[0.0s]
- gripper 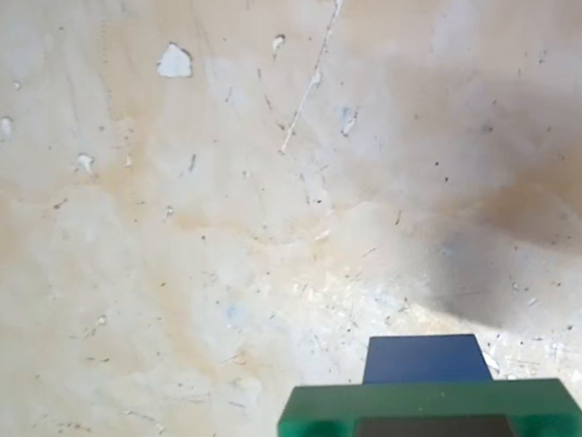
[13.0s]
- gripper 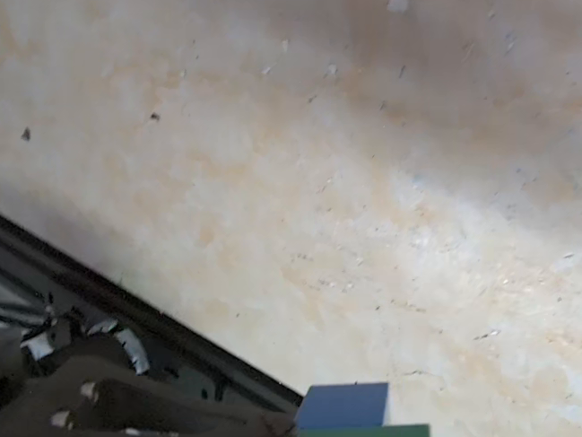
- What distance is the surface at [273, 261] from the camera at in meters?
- 0.423 m
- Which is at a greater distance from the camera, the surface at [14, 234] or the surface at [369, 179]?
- The surface at [14, 234]
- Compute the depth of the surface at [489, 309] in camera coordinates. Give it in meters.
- 0.325 m
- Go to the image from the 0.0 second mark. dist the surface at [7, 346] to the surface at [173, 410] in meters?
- 0.082 m
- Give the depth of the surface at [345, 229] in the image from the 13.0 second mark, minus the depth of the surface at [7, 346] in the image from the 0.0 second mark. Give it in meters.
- 0.074 m
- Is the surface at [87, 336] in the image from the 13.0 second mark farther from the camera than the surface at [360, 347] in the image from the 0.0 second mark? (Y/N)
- Y
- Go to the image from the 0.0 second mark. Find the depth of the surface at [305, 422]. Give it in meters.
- 0.126 m
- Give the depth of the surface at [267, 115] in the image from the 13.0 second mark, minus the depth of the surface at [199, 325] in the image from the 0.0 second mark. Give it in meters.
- 0.141 m
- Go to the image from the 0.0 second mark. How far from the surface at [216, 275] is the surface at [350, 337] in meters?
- 0.057 m
